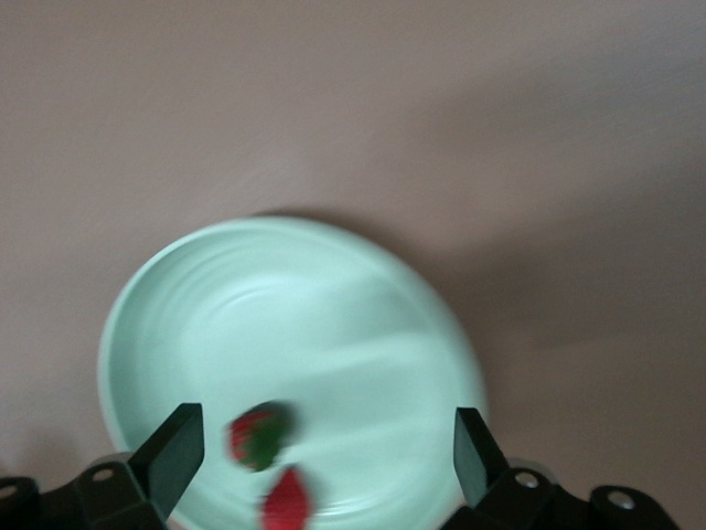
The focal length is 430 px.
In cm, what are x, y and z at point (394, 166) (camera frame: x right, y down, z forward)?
(1.8, -4.9, 20.2)

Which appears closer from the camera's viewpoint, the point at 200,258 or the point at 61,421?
the point at 200,258

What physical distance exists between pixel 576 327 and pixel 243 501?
0.213m

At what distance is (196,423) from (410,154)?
0.144 metres

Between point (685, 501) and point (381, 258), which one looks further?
point (685, 501)

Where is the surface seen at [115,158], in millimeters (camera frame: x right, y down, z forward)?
(-127, -59, 224)

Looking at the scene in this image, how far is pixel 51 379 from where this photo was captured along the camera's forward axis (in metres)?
0.270

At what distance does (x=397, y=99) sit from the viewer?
0.195 metres

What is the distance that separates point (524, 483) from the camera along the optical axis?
10.3 centimetres

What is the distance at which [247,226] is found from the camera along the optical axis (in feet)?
0.640

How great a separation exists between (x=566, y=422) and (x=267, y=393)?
0.525 ft

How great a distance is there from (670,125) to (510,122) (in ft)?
0.216

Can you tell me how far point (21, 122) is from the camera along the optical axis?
0.227 m

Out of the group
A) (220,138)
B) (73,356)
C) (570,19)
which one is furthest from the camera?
(73,356)

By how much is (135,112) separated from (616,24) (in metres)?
0.225

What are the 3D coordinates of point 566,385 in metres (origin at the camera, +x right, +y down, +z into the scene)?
(0.107, 0.059, 0.217)

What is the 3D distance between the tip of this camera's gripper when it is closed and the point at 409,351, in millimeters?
65

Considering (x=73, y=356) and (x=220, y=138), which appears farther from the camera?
(x=73, y=356)

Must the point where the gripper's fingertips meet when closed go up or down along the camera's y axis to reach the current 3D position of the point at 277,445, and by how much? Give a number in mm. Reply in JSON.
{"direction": "down", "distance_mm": 36}

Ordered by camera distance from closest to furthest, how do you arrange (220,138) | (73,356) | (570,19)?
1. (570,19)
2. (220,138)
3. (73,356)

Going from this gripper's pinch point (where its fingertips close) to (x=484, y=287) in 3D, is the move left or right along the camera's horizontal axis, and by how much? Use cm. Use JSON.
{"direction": "right", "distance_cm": 7.3}

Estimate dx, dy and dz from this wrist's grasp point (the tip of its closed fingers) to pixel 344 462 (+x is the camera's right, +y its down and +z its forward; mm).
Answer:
(4, 46, 75)

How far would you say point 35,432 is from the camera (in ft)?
0.929

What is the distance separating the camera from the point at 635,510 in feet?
0.301

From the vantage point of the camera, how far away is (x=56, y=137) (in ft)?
0.742

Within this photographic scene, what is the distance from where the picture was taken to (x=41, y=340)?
263 millimetres

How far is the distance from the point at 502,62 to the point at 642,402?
17.8 centimetres
